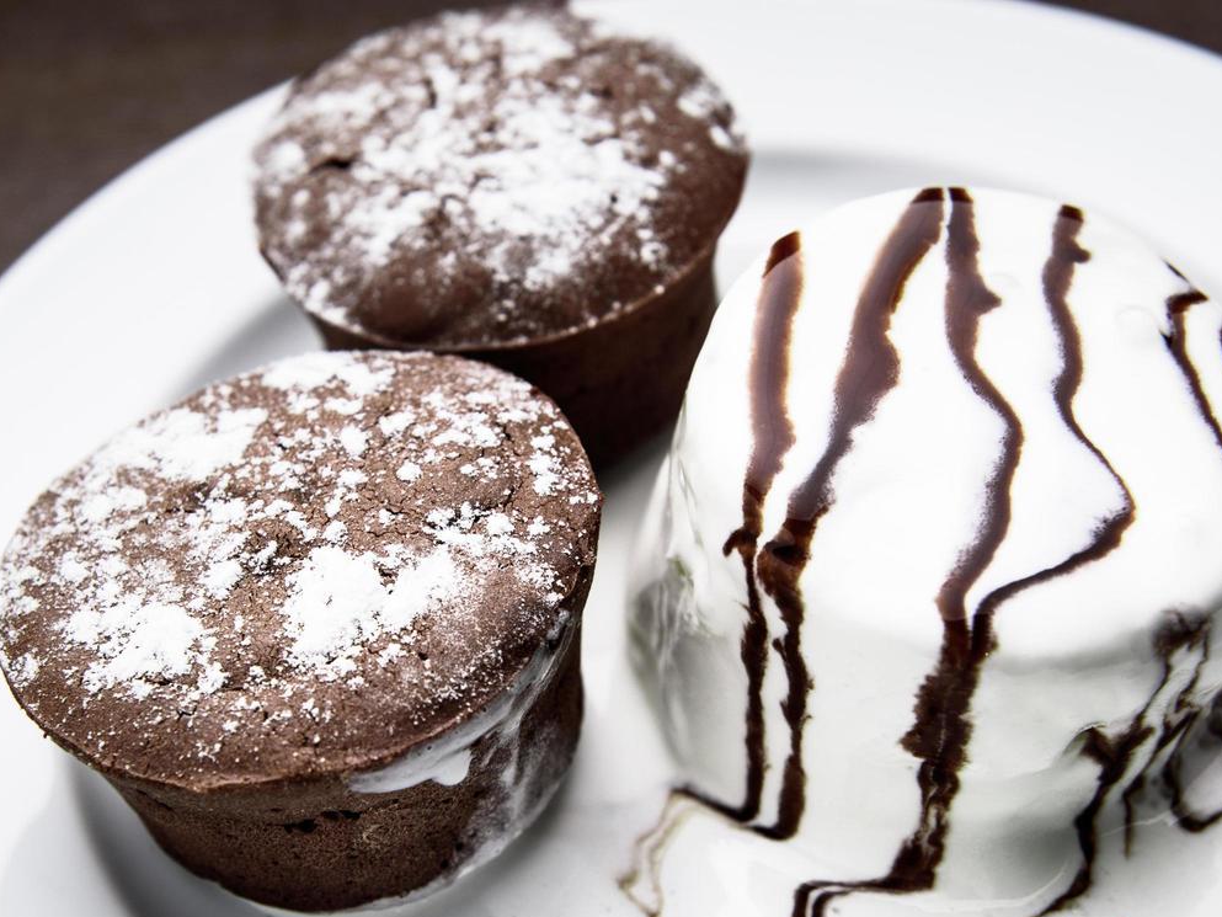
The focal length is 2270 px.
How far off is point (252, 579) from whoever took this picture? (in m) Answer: 0.274 m
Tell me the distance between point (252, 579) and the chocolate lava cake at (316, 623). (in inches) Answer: 0.4 in
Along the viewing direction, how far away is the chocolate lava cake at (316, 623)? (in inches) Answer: 10.6 in
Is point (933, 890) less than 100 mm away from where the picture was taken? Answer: No
